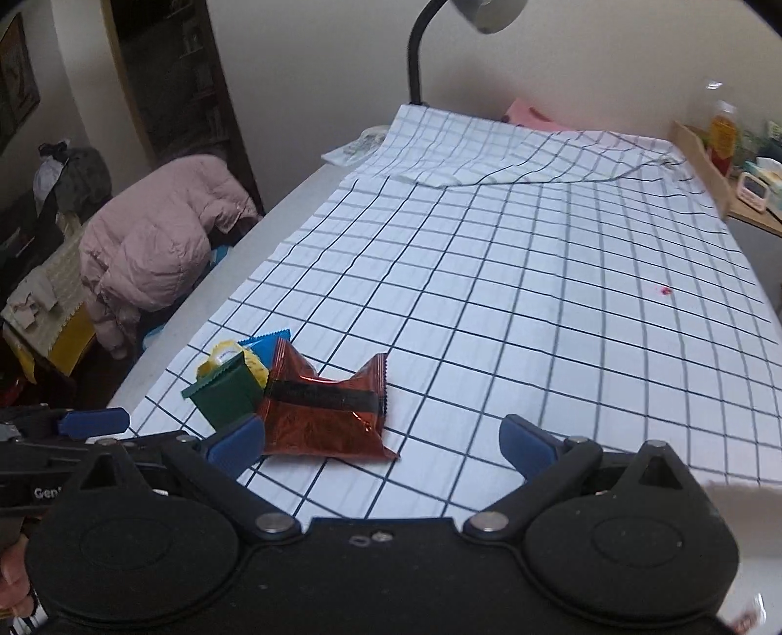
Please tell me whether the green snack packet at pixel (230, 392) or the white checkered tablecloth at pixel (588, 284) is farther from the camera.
It's the white checkered tablecloth.
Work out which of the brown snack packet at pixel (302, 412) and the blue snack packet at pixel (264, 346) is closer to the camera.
Closer: the brown snack packet
